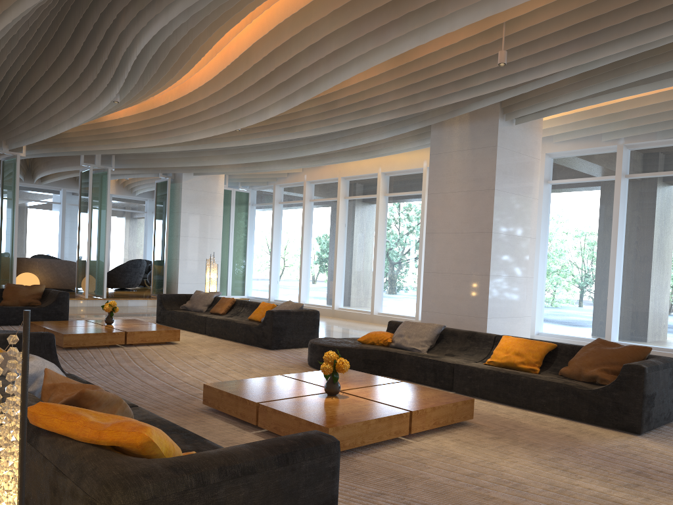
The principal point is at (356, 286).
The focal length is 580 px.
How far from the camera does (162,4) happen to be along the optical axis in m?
5.45

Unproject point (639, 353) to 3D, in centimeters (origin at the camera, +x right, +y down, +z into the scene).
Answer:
(258, 61, 531)

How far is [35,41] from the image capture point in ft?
24.9

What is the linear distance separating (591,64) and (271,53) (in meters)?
3.90

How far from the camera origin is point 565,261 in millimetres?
10449

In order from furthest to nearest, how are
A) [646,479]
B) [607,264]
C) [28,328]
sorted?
[607,264] → [646,479] → [28,328]

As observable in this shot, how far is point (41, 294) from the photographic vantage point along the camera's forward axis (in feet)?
34.3

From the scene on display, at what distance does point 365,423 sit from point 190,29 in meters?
5.16

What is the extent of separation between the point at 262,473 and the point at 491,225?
6.99 m

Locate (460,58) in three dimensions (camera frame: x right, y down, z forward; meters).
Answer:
(1.25, -2.75, 7.04)

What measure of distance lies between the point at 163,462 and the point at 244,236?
51.7 feet

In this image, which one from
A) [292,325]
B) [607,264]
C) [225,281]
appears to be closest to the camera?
[292,325]

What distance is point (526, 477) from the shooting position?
3616 millimetres

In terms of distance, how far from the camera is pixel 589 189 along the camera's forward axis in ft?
33.3

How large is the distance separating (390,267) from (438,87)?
6.19 m

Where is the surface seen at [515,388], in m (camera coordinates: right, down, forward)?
(1.50, 0.97, 5.51)

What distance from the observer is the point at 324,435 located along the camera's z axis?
2318mm

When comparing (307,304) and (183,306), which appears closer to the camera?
(183,306)

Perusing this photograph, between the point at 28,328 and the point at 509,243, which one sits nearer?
the point at 28,328

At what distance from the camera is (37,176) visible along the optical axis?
58.8 feet

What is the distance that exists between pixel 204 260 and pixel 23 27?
9.46m

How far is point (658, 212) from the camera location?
9.32 meters

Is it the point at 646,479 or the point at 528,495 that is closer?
the point at 528,495
